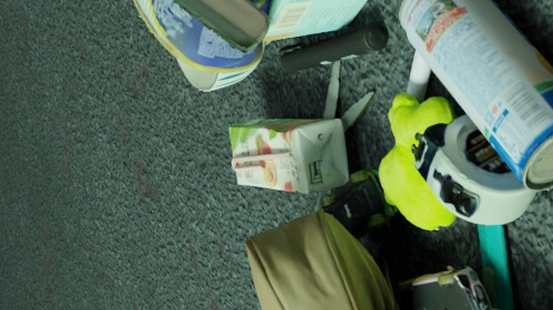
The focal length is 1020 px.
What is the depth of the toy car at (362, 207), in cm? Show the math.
Edge pixels: (321, 209), (379, 178)
Physical size parallel to the image plane ~ 4.8 cm
Apparent size = sqrt((379 - 321)**2 + (209 - 178)**2) = 66 px
Depth = focal length * physical size / apparent size = 1020 * 4.8 / 66 = 74.2 cm
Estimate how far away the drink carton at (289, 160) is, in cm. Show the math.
Edge pixels: (231, 157), (347, 155)
Physical size parallel to the image plane ~ 9.2 cm
Apparent size = sqrt((347 - 231)**2 + (157 - 155)**2) = 116 px
Depth = focal length * physical size / apparent size = 1020 * 9.2 / 116 = 80.9 cm
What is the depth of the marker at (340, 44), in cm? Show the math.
Edge pixels: (279, 60), (388, 33)
Physical size parallel to the image plane ~ 8.3 cm
Apparent size = sqrt((388 - 279)**2 + (60 - 33)**2) = 112 px
Depth = focal length * physical size / apparent size = 1020 * 8.3 / 112 = 75.6 cm
